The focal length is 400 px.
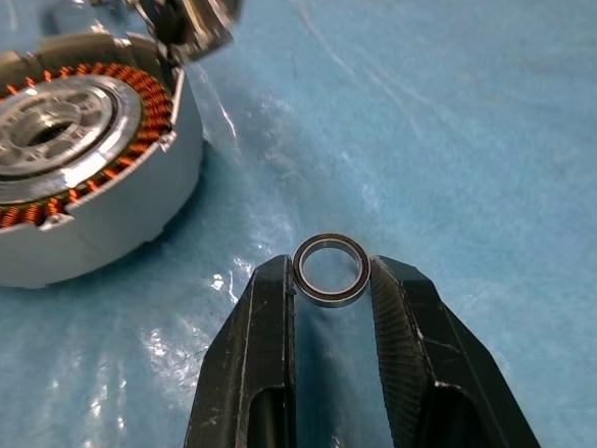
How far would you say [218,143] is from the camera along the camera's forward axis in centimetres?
15.6

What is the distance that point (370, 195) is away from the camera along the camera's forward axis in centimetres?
13.6

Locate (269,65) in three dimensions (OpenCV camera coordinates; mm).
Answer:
(-13, -73, 187)

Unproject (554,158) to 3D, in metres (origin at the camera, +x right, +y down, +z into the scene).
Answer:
(0.088, -0.022, 0.142)

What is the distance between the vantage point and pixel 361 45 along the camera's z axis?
193 mm

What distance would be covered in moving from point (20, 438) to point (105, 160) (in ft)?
0.25

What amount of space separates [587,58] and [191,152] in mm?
169

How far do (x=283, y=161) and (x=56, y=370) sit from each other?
9.6 cm

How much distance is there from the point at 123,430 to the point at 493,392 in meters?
0.08

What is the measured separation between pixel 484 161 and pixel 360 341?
0.08 meters

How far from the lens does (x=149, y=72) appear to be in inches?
5.89

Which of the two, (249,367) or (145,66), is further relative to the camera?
(145,66)

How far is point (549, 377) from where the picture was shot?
0.326 ft

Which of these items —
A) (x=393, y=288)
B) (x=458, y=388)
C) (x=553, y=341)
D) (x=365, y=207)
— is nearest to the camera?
(x=458, y=388)

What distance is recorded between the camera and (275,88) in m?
0.18

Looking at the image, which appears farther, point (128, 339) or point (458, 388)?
point (128, 339)

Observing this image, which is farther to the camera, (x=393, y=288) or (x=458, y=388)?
(x=393, y=288)

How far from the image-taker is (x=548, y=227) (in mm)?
126

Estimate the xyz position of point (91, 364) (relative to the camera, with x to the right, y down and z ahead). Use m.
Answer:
(-0.056, 0.038, 0.106)

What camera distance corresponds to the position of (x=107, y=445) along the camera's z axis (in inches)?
3.71

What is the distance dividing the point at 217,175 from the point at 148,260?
40 millimetres

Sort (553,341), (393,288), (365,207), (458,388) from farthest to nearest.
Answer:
1. (365,207)
2. (553,341)
3. (393,288)
4. (458,388)

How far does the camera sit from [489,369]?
0.209ft
